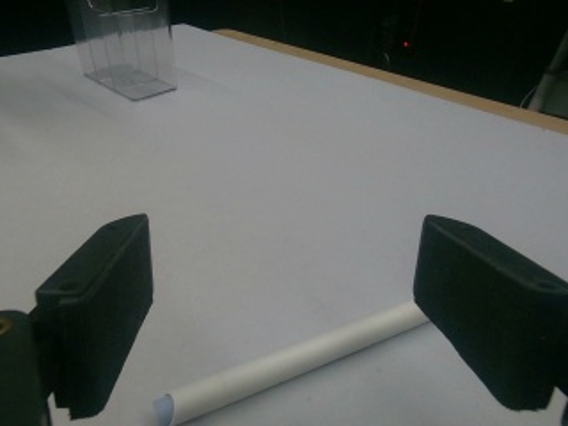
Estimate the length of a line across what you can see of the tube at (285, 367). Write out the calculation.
Real size ≈ 1.2 cm
Edges: (279, 352), (290, 378)
Size in pixels = √((290 - 279)² + (378 - 352)²) = 28 px
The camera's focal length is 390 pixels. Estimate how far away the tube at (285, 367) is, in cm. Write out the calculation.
Depth = focal length × real size / size in pixels = 390 × 1.2 / 28 = 16.7 cm
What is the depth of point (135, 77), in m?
0.42
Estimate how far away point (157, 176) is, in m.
0.30
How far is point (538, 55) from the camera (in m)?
1.49
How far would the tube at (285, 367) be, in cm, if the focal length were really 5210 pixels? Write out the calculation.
Depth = focal length × real size / size in pixels = 5210 × 1.2 / 28 = 223.3 cm
